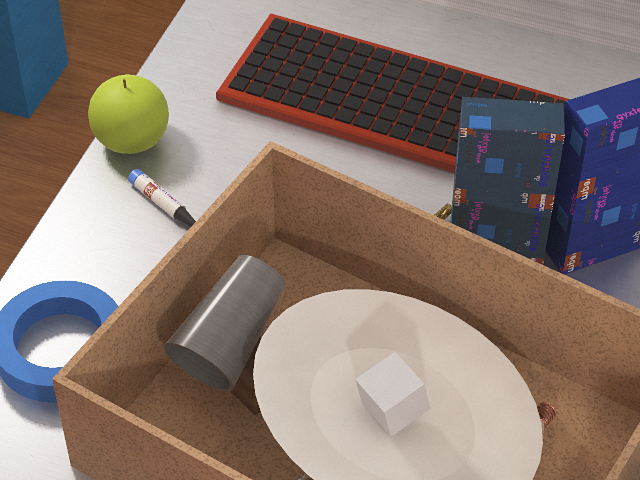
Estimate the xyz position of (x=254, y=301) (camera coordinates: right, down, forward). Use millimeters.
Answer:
(-53, 50, 1267)

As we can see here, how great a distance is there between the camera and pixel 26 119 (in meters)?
2.73

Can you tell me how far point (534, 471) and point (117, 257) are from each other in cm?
43.9

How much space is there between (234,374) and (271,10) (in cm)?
53.1

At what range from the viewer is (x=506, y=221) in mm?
1361

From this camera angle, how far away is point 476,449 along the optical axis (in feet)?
4.07

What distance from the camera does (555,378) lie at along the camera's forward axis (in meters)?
1.34

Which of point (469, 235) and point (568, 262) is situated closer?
point (469, 235)

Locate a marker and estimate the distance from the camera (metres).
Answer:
[160,197], 1.457 metres

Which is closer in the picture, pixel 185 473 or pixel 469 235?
pixel 185 473

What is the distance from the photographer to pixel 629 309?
123.6 cm

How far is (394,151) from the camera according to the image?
4.949 ft

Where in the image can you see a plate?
(334, 419)

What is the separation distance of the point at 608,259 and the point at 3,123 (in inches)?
60.95

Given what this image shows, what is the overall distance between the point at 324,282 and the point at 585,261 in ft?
0.77

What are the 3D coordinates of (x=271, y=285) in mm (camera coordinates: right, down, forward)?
(-39, 37, 1279)

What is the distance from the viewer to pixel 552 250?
1418 mm

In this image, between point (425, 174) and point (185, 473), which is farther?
point (425, 174)

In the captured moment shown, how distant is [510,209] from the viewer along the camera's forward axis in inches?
53.13
